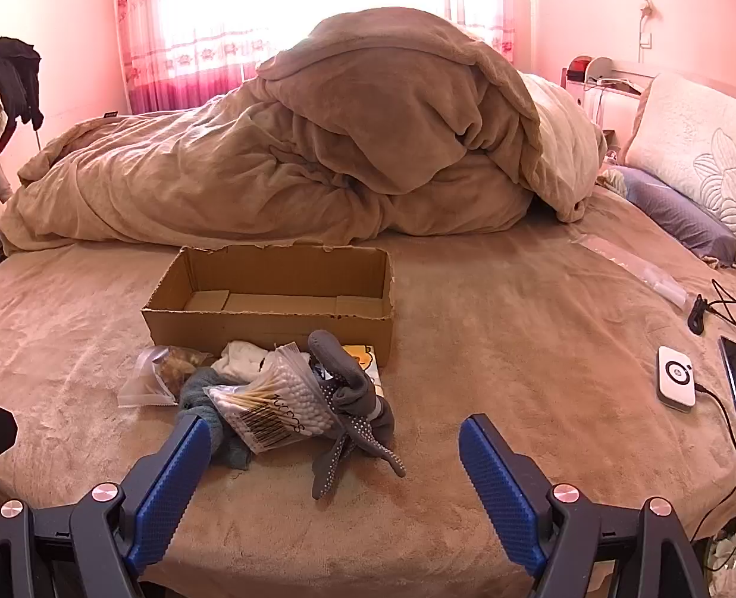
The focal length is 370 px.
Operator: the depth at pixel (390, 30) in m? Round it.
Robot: Roughly 0.35 m
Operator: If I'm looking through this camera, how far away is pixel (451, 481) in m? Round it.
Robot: Roughly 0.27 m
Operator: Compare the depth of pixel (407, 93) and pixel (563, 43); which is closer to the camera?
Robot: Pixel (407, 93)
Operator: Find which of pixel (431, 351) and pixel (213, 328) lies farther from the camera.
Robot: Pixel (431, 351)
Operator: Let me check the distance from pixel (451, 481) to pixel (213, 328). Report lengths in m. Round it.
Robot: Roughly 0.26 m
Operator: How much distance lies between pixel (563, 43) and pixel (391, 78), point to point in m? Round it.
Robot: Roughly 2.36 m
